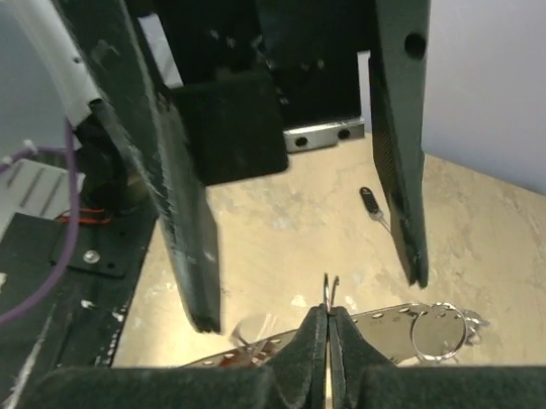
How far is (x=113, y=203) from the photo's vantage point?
495mm

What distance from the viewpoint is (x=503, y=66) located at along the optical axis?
652 millimetres

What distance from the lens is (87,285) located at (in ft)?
1.520

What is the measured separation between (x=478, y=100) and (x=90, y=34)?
2.306ft

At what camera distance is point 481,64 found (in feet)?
2.141

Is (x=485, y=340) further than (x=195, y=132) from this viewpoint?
Yes

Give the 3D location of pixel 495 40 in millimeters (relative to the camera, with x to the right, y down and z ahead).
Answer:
(332, -245, 621)

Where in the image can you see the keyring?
(416, 338)

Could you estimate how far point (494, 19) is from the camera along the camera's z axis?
0.599 metres

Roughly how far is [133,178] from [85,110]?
73mm

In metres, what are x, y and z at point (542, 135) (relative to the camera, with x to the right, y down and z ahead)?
(0.489, -0.127, 0.741)

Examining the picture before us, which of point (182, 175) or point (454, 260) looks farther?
point (454, 260)

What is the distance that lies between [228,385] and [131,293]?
18.37 inches

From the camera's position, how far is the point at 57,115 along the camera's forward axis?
565 mm

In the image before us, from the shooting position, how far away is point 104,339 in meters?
0.440

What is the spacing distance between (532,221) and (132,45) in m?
0.813

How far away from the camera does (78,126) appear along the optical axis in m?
0.423

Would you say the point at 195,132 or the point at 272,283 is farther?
the point at 272,283
